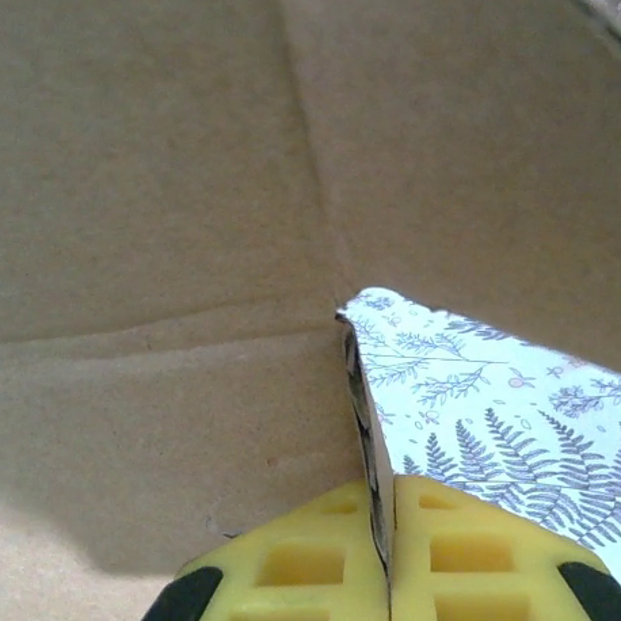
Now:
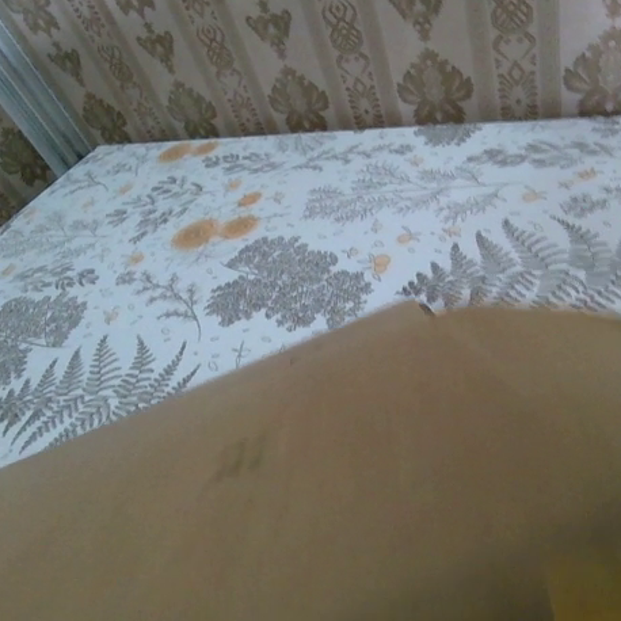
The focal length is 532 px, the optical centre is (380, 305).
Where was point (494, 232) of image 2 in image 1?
[476, 424]
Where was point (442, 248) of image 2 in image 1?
[417, 439]
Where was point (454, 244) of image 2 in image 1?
[432, 435]
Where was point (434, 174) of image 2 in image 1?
[413, 339]
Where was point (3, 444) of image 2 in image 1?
out of view
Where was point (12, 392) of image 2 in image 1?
out of view
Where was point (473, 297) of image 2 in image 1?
hidden
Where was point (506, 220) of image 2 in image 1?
[490, 409]
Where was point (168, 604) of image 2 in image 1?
on the gripper
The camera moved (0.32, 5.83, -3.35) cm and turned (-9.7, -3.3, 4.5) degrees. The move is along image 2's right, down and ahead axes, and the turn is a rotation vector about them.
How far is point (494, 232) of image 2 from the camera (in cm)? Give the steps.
In image 1: (476, 424)
Lens distortion: small
Without the rotation = (476, 424) rotated by (9.7, 3.3, -4.5) degrees = (511, 324)
Disparity in y = 324 − 232 = 92 px
Pixels from centre = 324 − 305 = 19 px
Depth = (focal length × move down − pixels from centre × move ahead) / disparity = (532 × 5.83 − 19 × (-3.35)) / 92 = (3101.56 − (-63.65)) / 92 = 3165.21 / 92 = 34.4 cm
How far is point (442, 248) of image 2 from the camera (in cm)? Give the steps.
In image 1: (417, 439)
Lens distortion: small
Without the rotation = (417, 439) rotated by (9.7, 3.3, -4.5) degrees = (453, 342)
Disparity in y = 342 − 248 = 94 px
Pixels from centre = 342 − 305 = 37 px
Depth = (focal length × move down − pixels from centre × move ahead) / disparity = (532 × 5.83 − 37 × (-3.35)) / 94 = (3101.56 − (-123.95)) / 94 = 3225.51 / 94 = 34.3 cm
